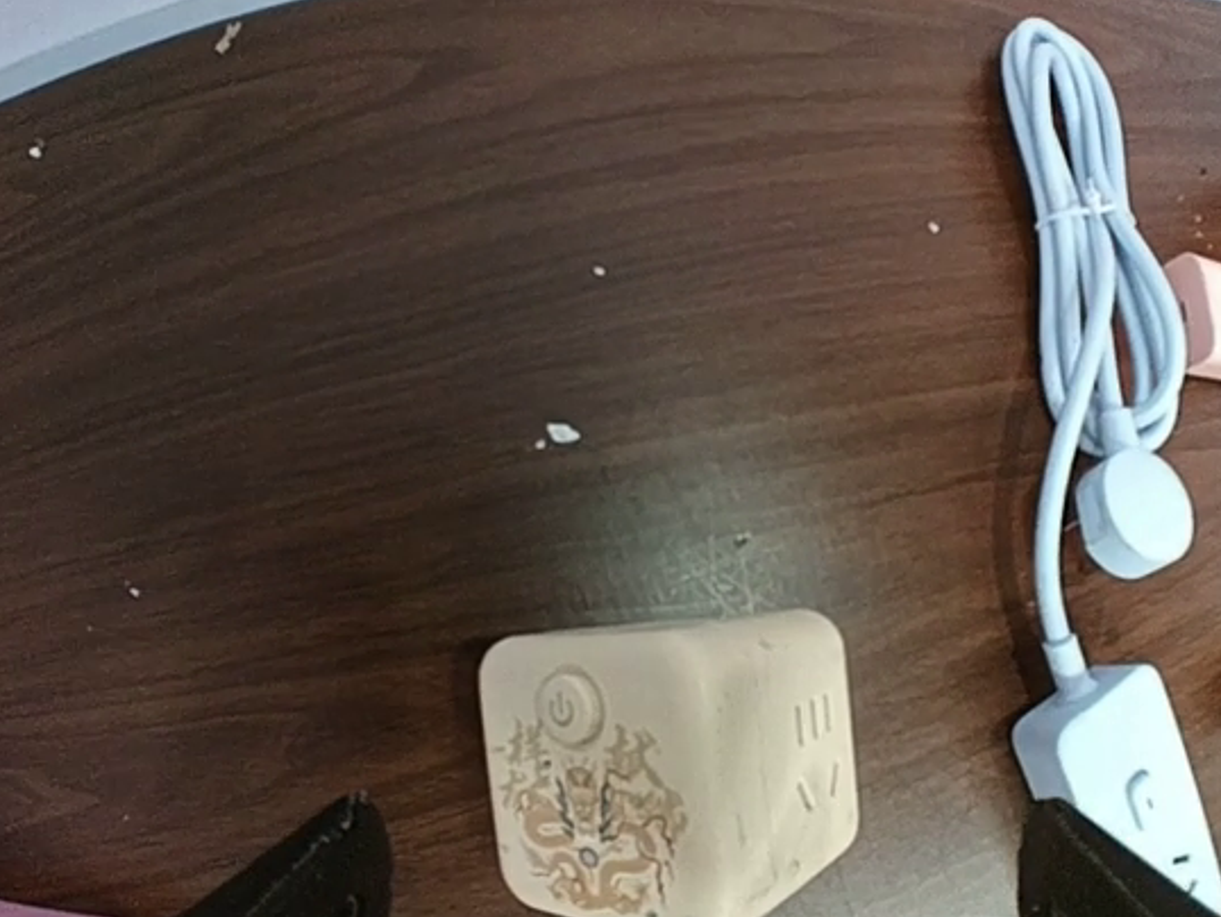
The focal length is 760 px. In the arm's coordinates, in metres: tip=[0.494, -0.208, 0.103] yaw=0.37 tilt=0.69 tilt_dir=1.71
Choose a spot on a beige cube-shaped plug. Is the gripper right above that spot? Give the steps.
Beige cube-shaped plug: pixel (672, 779)
Where the gripper would land: (677, 815)
Offset right in the picture ≈ -0.001 m
Offset up in the picture ≈ 0.006 m
Picture right, in the arm's axes = (cos(yaw), sin(yaw)) = (cos(0.37), sin(0.37)) = (0.932, 0.362)
Picture up, in the arm's axes = (-sin(yaw), cos(yaw)) = (-0.362, 0.932)
Move = offset right × picture right + offset up × picture up = -0.001 × (0.932, 0.362) + 0.006 × (-0.362, 0.932) = (-0.003, 0.005) m
Target = tip + move = (0.494, -0.208) + (-0.003, 0.005) = (0.491, -0.203) m
Distance to move = √((-0.003)² + 0.005²) = 0.006 m
Lined up (within 0.02 m)? 0.006 < 0.02, so yes
